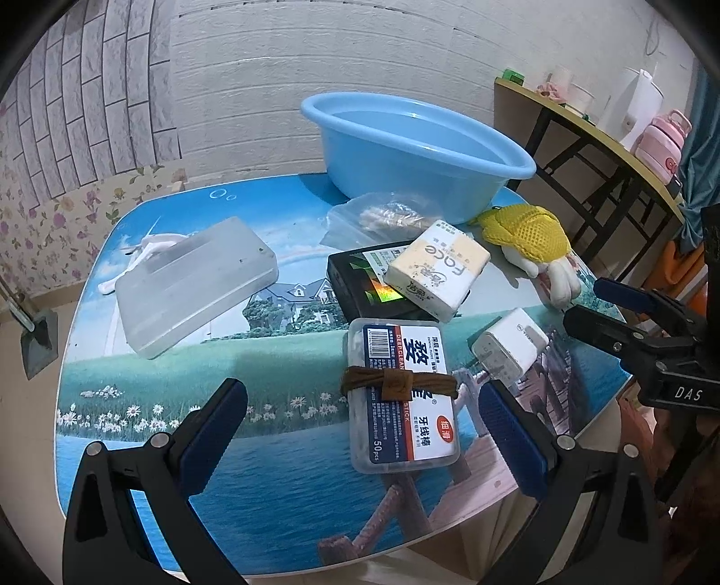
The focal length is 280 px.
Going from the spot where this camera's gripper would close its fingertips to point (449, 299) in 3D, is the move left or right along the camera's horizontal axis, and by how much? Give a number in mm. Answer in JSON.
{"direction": "right", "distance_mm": 50}

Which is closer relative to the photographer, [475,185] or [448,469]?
[448,469]

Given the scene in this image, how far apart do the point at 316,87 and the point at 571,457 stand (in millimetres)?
758

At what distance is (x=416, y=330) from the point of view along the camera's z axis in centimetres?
14.4

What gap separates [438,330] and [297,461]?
104mm

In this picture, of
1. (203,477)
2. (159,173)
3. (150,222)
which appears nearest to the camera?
(203,477)

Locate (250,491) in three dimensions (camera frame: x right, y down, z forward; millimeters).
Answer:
(-56, 97, 107)

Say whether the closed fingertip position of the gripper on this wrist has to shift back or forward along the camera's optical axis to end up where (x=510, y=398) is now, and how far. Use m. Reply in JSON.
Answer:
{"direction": "back", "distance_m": 0.045}

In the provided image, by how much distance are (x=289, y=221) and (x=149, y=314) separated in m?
0.153

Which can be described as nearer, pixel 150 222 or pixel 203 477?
pixel 203 477

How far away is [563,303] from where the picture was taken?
0.204 m

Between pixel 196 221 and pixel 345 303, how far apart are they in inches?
7.19

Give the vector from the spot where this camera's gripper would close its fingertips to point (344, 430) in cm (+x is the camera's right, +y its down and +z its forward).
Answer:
(-0.9, 3.5, 0.6)

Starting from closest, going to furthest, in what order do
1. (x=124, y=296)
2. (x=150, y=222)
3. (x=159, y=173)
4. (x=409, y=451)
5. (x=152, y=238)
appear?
(x=409, y=451) → (x=124, y=296) → (x=152, y=238) → (x=150, y=222) → (x=159, y=173)

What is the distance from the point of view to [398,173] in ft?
0.651

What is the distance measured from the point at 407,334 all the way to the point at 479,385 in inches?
2.71

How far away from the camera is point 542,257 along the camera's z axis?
0.206 meters

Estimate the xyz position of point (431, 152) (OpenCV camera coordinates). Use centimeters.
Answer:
(4.7, -10.0, 16.2)

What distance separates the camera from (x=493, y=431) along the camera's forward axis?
0.088 m

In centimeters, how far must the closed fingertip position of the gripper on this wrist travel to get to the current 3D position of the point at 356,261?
8.0

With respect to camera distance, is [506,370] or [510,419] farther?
[506,370]

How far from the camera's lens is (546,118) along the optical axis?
1.912ft

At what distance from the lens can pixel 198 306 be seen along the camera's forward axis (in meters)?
0.149

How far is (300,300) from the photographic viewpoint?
0.187 metres

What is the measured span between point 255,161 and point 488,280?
26.57 inches

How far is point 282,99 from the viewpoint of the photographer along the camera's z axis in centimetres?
52.3

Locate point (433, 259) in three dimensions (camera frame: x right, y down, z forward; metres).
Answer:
(0.044, -0.026, 0.164)
